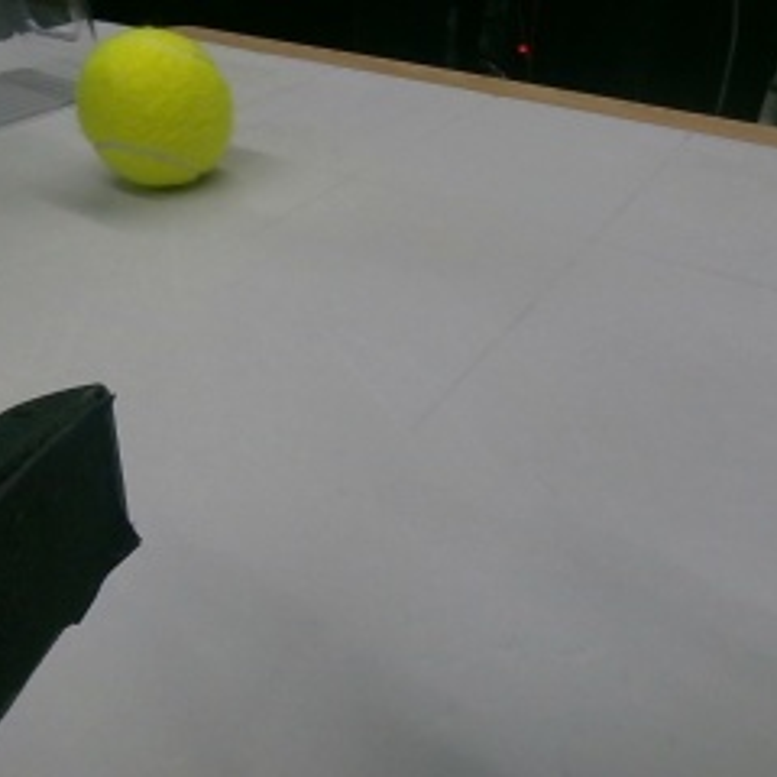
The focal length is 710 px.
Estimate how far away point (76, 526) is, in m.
0.079
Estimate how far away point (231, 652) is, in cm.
14.6
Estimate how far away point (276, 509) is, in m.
0.176
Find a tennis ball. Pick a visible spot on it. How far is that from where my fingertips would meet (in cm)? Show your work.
Where the fingertips would meet: pixel (461, 442), depth ≈ 11.2 cm
Tennis ball: pixel (153, 92), depth ≈ 28.4 cm
Ahead = object depth - fingertip depth = 28.4 - 11.2 = 17.2 cm
Right of the fingertips ≈ -11.1 cm
Down from the fingertips ≈ -13.0 cm
Distance = √(ahead² + right² + down²) = √(17.2² + (-11.1)² + (-13.0)²) = 24.2 cm
